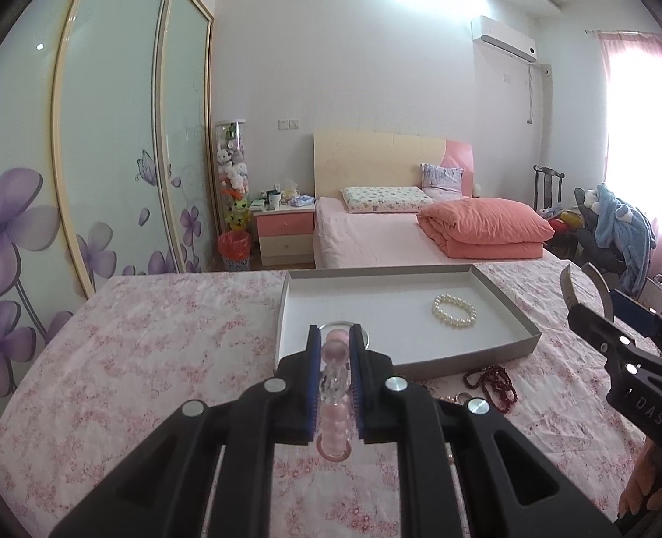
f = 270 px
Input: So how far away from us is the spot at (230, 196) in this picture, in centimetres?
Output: 196.4 centimetres
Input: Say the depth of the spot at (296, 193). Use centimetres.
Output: 206.4 centimetres
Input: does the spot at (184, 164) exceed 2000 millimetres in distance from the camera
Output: No
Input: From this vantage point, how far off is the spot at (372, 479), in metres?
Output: 0.166 metres
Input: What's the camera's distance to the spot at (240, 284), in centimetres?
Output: 44.7 centimetres
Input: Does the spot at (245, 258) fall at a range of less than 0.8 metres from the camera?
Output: No
